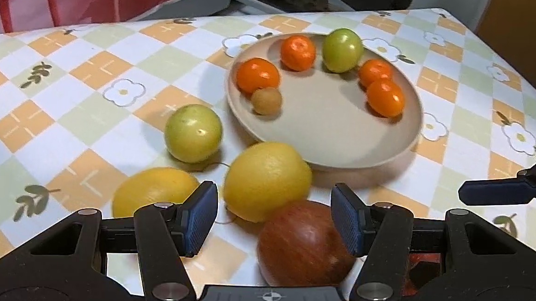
Judged by distance to the camera, the green apple at (343, 49) versus the red apple at (304, 247) is farther.
Sliding the red apple at (304, 247) over to the checked flower cloth at (48, 91) would move it in the image in this vertical direction: up.
Pushing the red apple at (304, 247) to the checked flower cloth at (48, 91) moves it, in depth from the camera, farther
Pushing the small brown fruit at (266, 101) to the red apple at (304, 247) moves it, in depth from the camera, closer
Answer: to be horizontally centred in the photo, the checked flower cloth at (48, 91) moves right.
